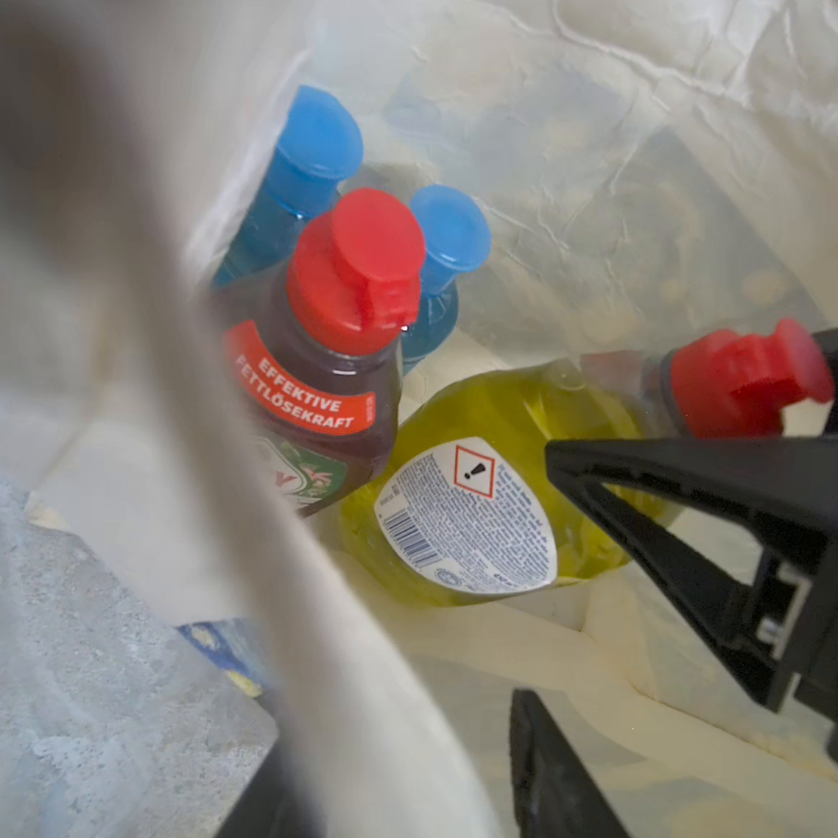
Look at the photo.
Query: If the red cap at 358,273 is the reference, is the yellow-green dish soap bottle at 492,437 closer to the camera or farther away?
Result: farther
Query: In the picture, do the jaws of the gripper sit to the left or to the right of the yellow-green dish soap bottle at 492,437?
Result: left
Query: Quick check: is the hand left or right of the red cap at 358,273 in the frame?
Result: right
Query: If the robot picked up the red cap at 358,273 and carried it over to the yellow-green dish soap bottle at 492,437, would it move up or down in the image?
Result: down
